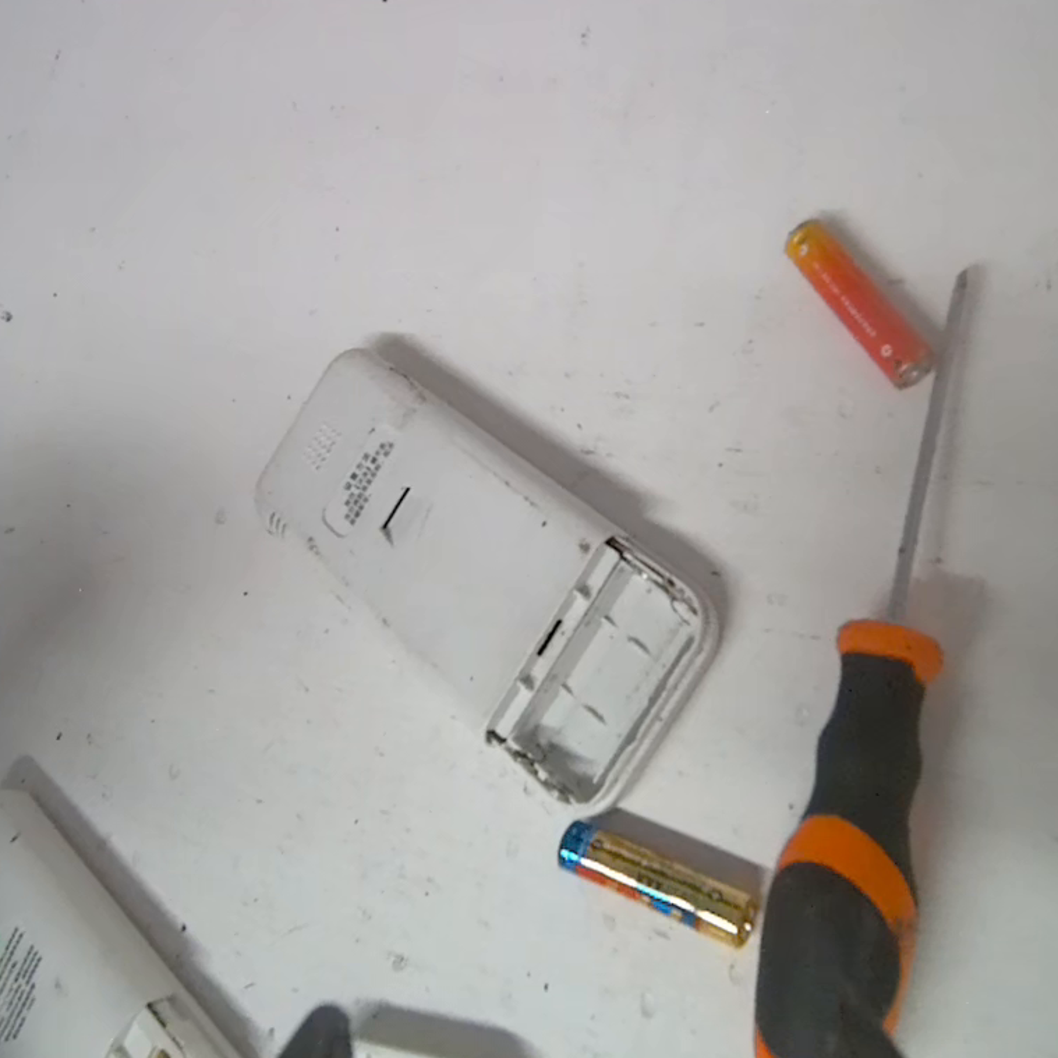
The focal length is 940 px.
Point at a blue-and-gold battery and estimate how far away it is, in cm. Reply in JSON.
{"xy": [597, 851], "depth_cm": 19.7}
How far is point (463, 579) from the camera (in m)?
0.219
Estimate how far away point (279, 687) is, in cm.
25.8
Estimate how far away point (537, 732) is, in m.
0.207
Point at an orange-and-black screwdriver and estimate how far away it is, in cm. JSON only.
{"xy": [838, 920], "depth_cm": 15.9}
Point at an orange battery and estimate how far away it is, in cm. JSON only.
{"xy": [866, 310], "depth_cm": 20.0}
